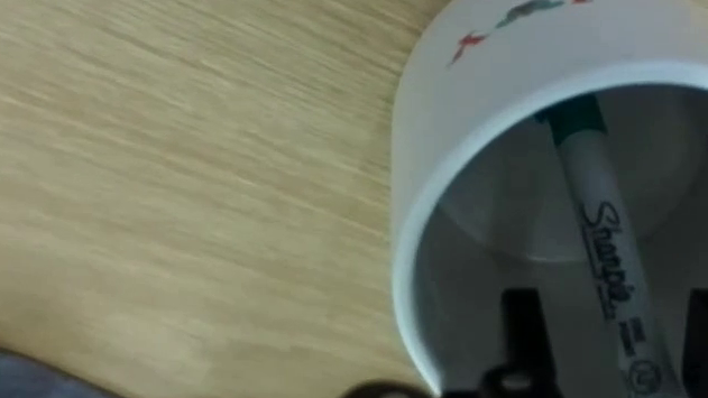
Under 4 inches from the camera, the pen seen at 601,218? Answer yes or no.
No.
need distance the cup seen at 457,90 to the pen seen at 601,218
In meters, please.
0.046 meters.
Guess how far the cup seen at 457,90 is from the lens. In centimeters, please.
16.3 centimeters.
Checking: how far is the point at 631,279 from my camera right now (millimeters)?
172 millimeters.
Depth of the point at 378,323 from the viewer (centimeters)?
27.4 centimeters.
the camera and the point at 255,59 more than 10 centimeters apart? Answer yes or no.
Yes.
